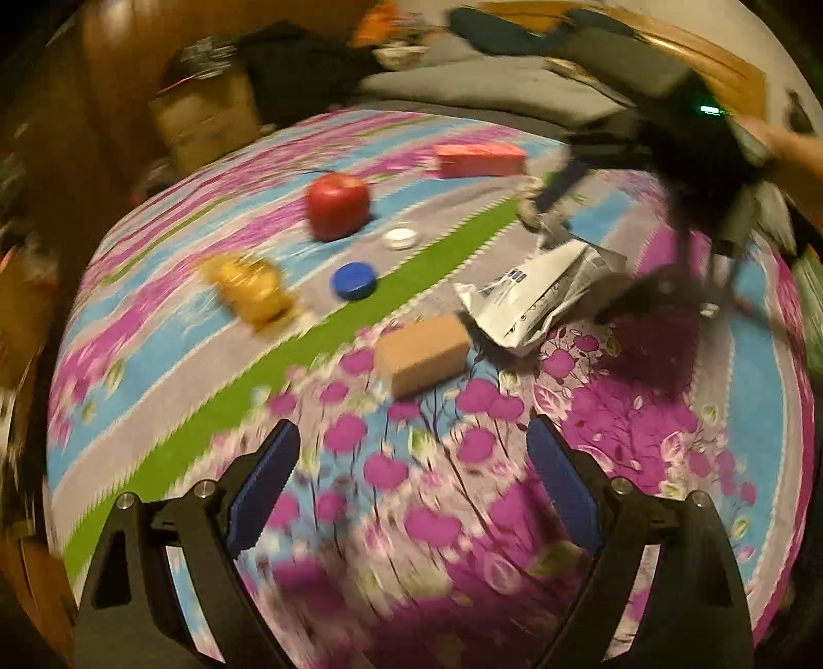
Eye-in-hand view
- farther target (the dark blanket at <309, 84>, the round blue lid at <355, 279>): the dark blanket
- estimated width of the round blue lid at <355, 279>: 1.5in
